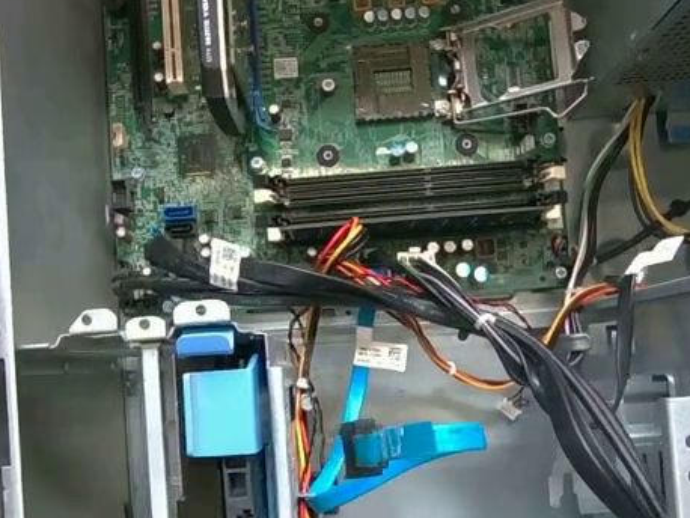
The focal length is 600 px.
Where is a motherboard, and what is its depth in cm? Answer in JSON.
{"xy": [285, 107], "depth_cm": 32.8}
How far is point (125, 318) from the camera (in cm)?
33.2
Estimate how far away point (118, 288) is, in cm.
30.7
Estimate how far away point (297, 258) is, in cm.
32.5
